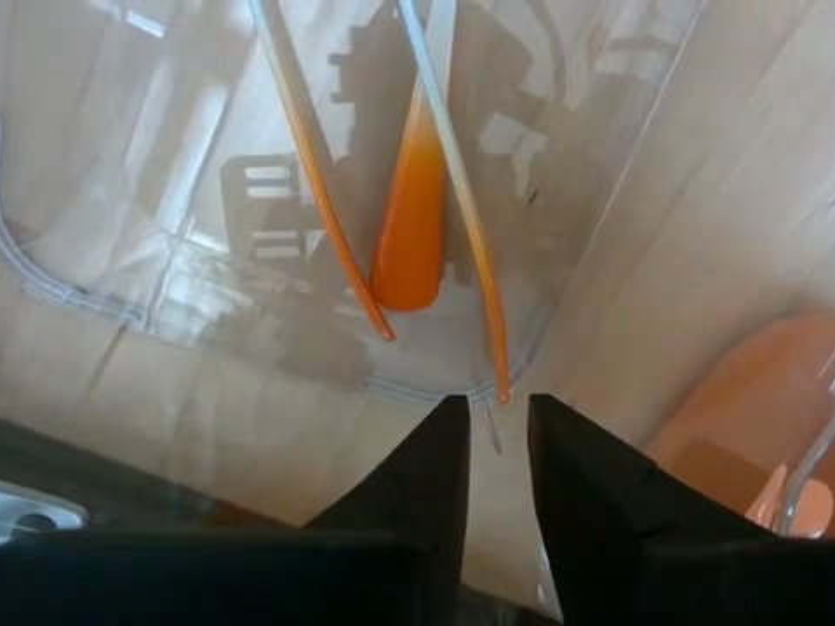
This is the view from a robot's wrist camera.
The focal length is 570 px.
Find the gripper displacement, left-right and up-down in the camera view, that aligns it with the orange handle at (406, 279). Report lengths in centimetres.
Left 2.0 cm, then up 1.6 cm.
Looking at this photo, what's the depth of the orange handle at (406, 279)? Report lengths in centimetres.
14.3 cm.
